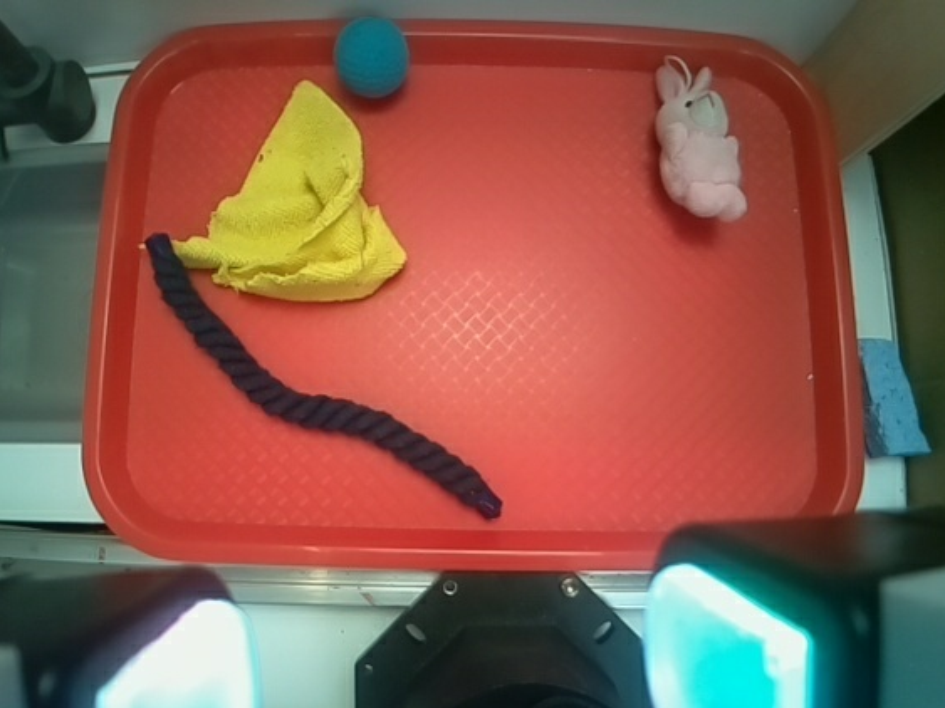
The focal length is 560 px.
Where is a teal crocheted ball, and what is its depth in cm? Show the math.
Location: (371, 56)
Edges: (334, 57), (408, 57)
Span in the image = 408 − 334 = 74 px
Actual span ≈ 3.9 cm
Depth = focal length × actual span / span in the image = 560 × 3.9 / 74 = 29.5 cm
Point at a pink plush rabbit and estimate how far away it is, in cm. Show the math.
Location: (699, 141)
Edges: (660, 144), (732, 134)
Span in the image = √((732 − 660)² + (144 − 134)²) = 73 px
Actual span ≈ 3.8 cm
Depth = focal length × actual span / span in the image = 560 × 3.8 / 73 = 29.2 cm
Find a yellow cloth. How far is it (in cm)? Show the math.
Location: (299, 208)
Edges: (249, 174), (385, 283)
Span in the image = √((385 − 249)² + (283 − 174)²) = 174 px
Actual span ≈ 9.3 cm
Depth = focal length × actual span / span in the image = 560 × 9.3 / 174 = 29.9 cm
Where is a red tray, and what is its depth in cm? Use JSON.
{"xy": [615, 386], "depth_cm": 29.1}
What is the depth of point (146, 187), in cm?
29.6
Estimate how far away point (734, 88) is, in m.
0.309
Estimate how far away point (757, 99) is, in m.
0.309
